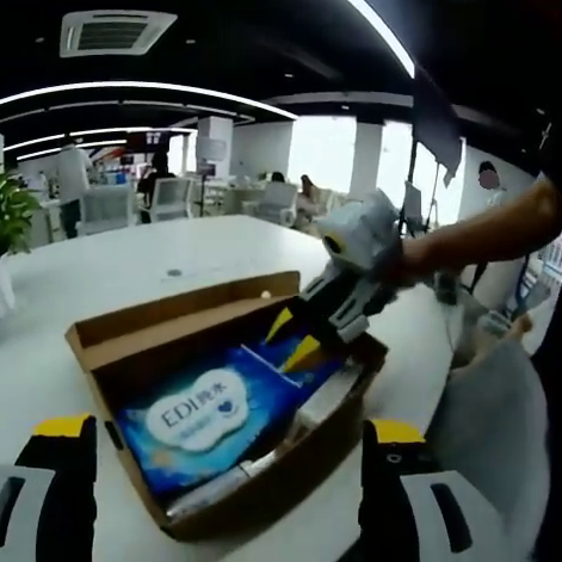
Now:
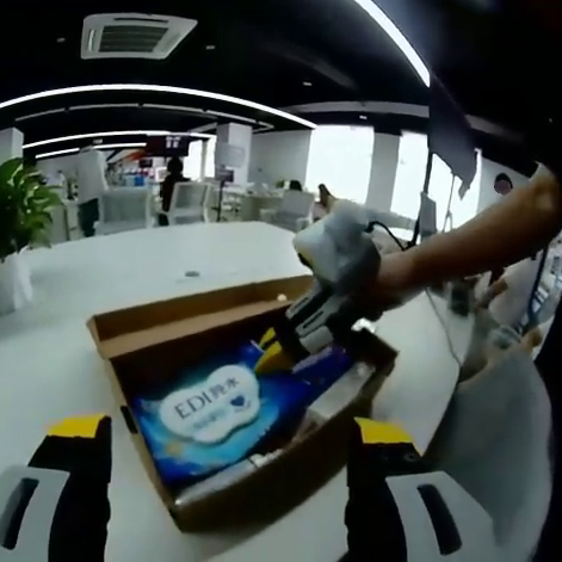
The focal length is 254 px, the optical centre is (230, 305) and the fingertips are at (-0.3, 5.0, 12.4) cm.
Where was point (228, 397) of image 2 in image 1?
[216, 403]
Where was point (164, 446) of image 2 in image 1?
[151, 456]
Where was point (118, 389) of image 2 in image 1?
[102, 403]
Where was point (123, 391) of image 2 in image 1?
[107, 405]
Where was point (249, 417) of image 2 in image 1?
[238, 422]
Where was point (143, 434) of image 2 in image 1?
[129, 446]
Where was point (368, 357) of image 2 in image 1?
[357, 355]
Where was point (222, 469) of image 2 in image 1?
[212, 478]
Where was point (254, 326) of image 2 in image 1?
[242, 326]
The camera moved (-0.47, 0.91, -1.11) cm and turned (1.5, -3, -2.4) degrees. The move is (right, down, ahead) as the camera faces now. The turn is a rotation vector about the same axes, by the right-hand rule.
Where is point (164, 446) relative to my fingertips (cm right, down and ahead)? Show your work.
In image 1: (151, 456)
Lens distortion: too large to triangulate
Estimated depth ≈ 20.0 cm
Right of the camera ≈ -6.1 cm
Down from the camera ≈ 12.9 cm
From the fingertips = (right, down, depth) − fingertips = (-6.1, 12.9, 20.0) − (-0.3, 5.0, 12.4) = (-5.8, 7.9, 7.6) cm
Between the fingers? no
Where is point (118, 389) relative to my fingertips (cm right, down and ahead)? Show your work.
In image 1: (102, 403)
Lens distortion: too large to triangulate
Estimated depth ≈ 18.9 cm
Right of the camera ≈ -9.3 cm
Down from the camera ≈ 7.0 cm
From the fingertips = (right, down, depth) − fingertips = (-9.3, 7.0, 18.9) − (-0.3, 5.0, 12.4) = (-9.0, 2.0, 6.5) cm
Between the fingers? no
